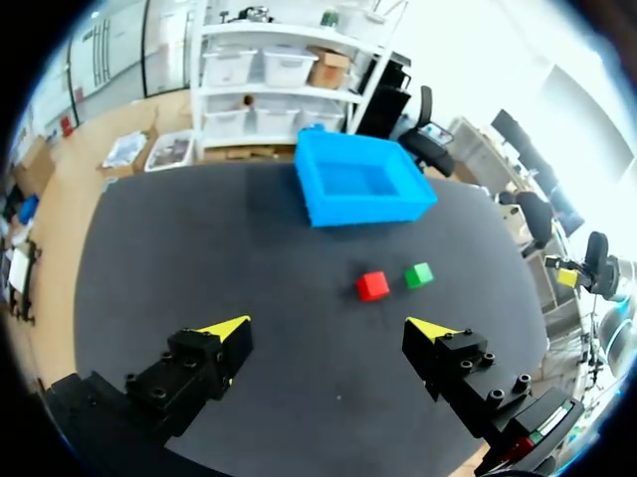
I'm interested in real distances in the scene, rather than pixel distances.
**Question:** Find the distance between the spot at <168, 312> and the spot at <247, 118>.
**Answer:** 1463 mm

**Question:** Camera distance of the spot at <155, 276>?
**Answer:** 207 mm

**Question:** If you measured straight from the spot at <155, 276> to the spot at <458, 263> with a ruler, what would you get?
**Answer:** 533 mm

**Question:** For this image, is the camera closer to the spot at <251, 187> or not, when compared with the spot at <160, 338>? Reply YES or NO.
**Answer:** NO

